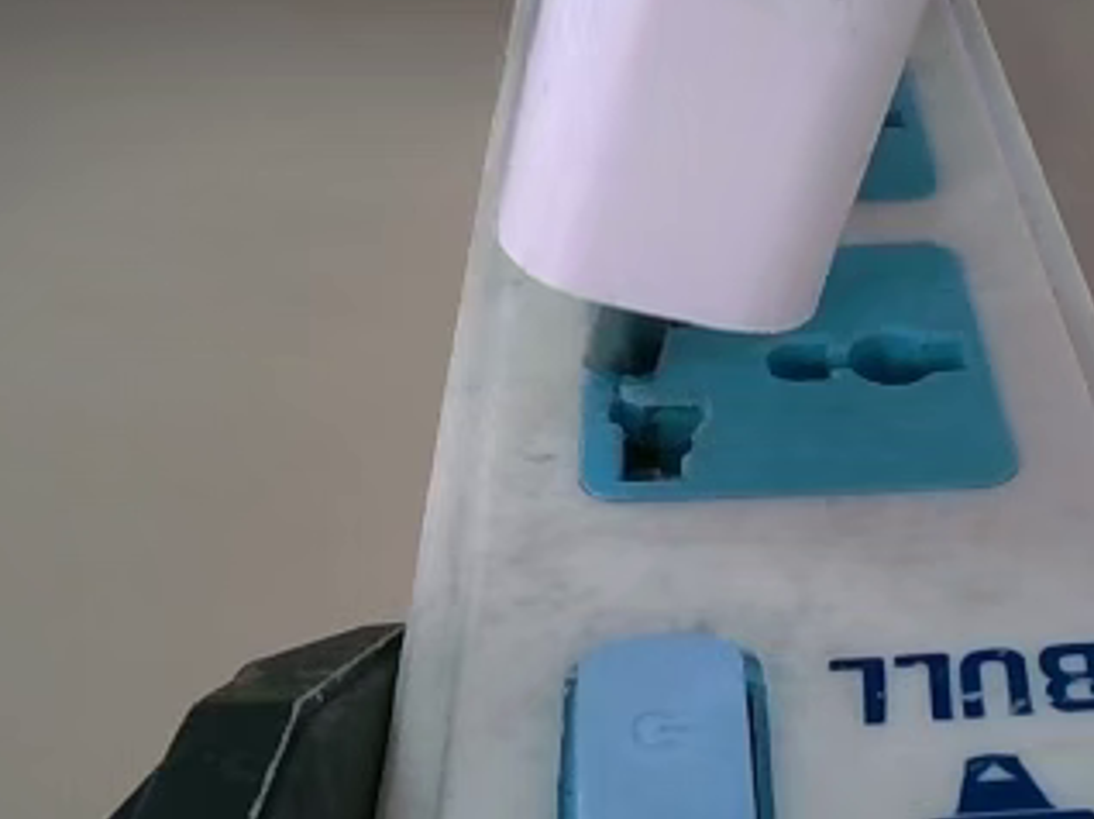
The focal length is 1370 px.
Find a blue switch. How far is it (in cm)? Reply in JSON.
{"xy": [658, 738], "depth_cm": 7.9}
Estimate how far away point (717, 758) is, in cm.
7.9
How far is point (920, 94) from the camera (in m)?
0.140
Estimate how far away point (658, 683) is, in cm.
8.2
